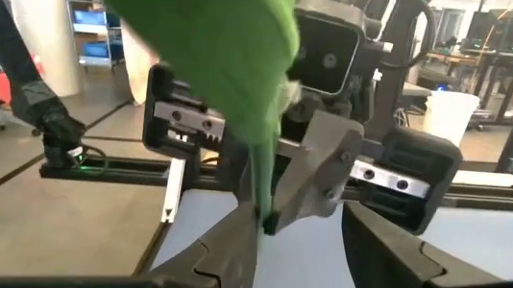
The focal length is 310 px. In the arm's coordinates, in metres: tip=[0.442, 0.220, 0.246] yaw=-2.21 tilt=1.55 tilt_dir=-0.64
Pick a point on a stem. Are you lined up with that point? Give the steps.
Stem: at (263, 185)
Spot straight below the gripper: below the picture
Offset right in the picture ≈ -0.013 m
Offset up in the picture ≈ 0.004 m
Picture right, in the arm's axes = (cos(yaw), sin(yaw)) = (cos(-2.21), sin(-2.21)) = (-0.597, -0.803)
Picture up, in the arm's axes = (-sin(yaw), cos(yaw)) = (0.803, -0.597)
Move = offset right × picture right + offset up × picture up = -0.013 × (-0.597, -0.803) + 0.004 × (0.803, -0.597) = (0.011, 0.008) m
New position = tip + move = (0.442, 0.220) + (0.011, 0.008) = (0.453, 0.228) m
Distance to move = √(0.011² + 0.008²) = 0.014 m
Lined up (within 0.02 m)? 0.014 < 0.02, so yes
